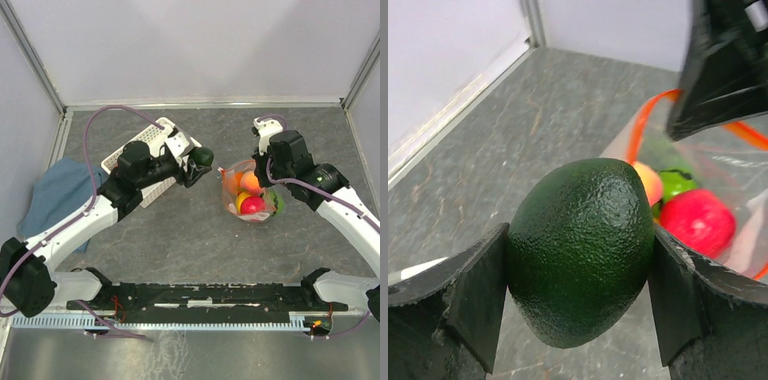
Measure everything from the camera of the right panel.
Which is at less depth: the red apple located at <697, 222> or the point at <487, 115>? Reply in plain English.
In the depth comparison of the red apple located at <697, 222> and the point at <487, 115>, the closer one is the red apple located at <697, 222>.
is the avocado located at <582, 249> closer than 6 cm to the camera
(yes/no)
no
what is distance of the point at <616, 50> to the camera
Answer in centimeters. Reply in plain English.
The camera's distance to the point at <616, 50> comes out to 73.4 cm.
